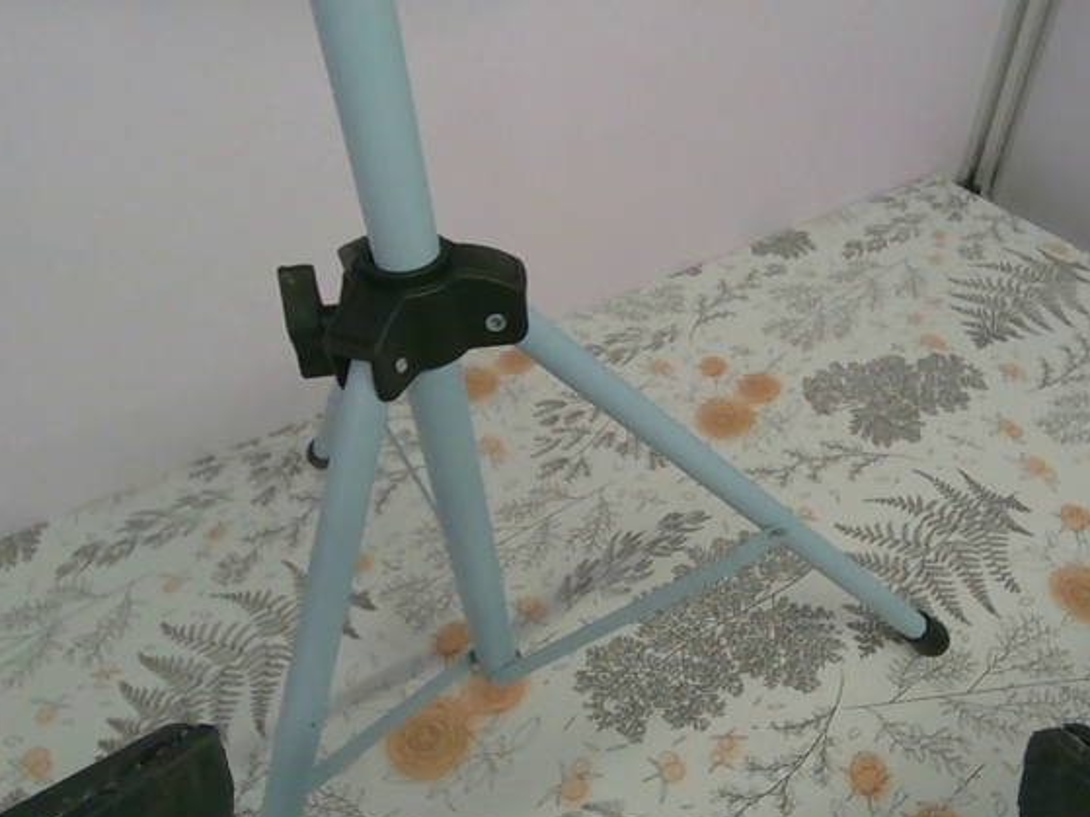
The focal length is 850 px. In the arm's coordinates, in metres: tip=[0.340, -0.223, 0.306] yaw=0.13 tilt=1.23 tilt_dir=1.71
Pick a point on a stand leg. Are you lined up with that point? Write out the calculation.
Stand leg: at (357, 418)
Where the gripper would land if lowered vertically: below the image
Error right in the image ~ -0.076 m
Error up in the image ~ 0.133 m
Image right, in the arm's axes = (cos(yaw), sin(yaw)) = (cos(0.13), sin(0.13)) = (0.992, 0.130)
Image up, in the arm's axes = (-sin(yaw), cos(yaw)) = (-0.130, 0.992)
Move = error right * image right + error up * image up = -0.076 * (0.992, 0.130) + 0.133 * (-0.130, 0.992) = (-0.093, 0.122) m
Target = tip + move = (0.340, -0.223) + (-0.093, 0.122) = (0.247, -0.101) m
Length of the move = sqrt((-0.093)**2 + 0.122**2) = 0.153 m
Lined up (within 0.02 m)? 0.153 >= 0.02, so no
